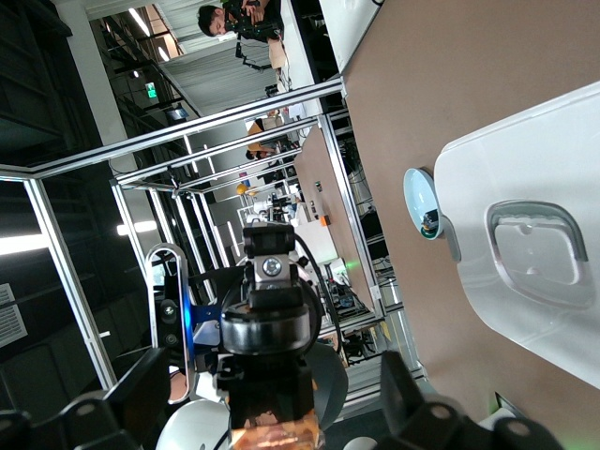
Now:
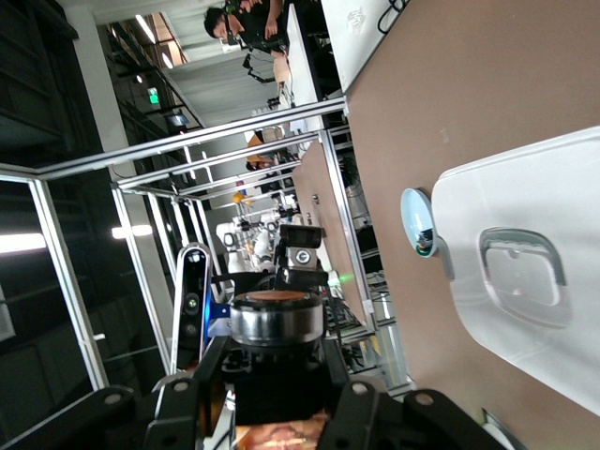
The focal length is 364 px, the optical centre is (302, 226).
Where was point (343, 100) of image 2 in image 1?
[340, 81]
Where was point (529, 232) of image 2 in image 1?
[542, 203]
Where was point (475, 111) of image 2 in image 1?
[478, 79]
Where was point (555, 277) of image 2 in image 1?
[574, 252]
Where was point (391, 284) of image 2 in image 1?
[397, 269]
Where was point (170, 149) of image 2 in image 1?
[169, 139]
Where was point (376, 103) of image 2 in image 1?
[374, 81]
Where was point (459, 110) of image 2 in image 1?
[461, 80]
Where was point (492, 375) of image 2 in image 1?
[505, 358]
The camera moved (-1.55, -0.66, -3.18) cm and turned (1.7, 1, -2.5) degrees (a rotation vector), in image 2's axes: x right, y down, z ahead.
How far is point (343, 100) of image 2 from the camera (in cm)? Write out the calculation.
Match in image 1: (340, 81)
Lens distortion: small
Corrected for the turn = (340, 81) rotated by (-1.7, -1, 2.5) degrees = (339, 95)
Shift in y = 95 - 100 = -5 px, too small to triangulate
Depth ≈ 138.9 cm
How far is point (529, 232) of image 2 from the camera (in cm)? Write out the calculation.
Match in image 1: (542, 203)
Lens distortion: small
Corrected for the turn = (542, 203) rotated by (-1.7, -1, 2.5) degrees = (533, 224)
Shift in y = 224 - 232 = -8 px, too small to triangulate
Depth ≈ 32.6 cm
